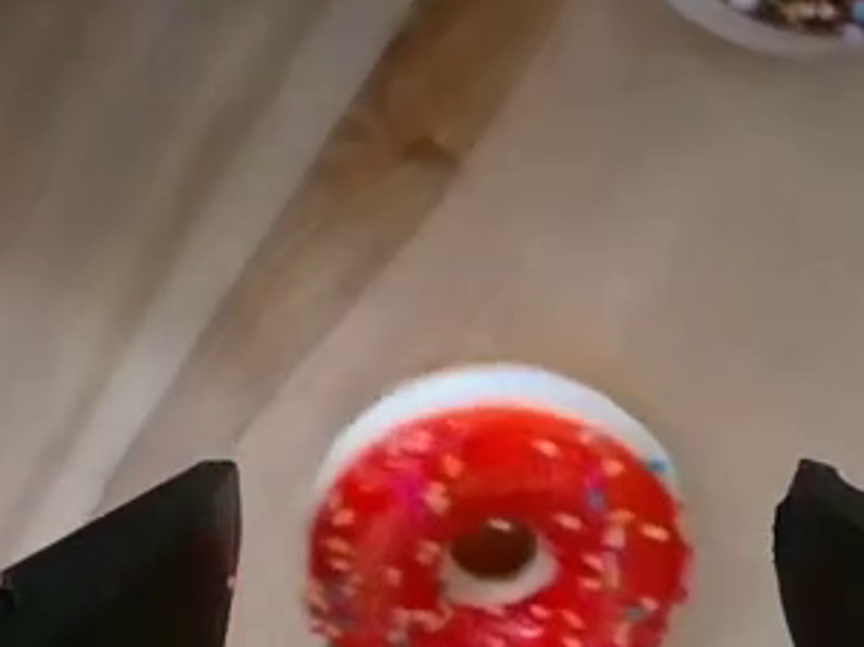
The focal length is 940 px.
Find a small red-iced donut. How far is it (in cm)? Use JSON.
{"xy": [492, 550], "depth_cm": 11.7}
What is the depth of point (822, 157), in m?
0.122
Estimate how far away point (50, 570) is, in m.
0.075
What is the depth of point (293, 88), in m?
0.117
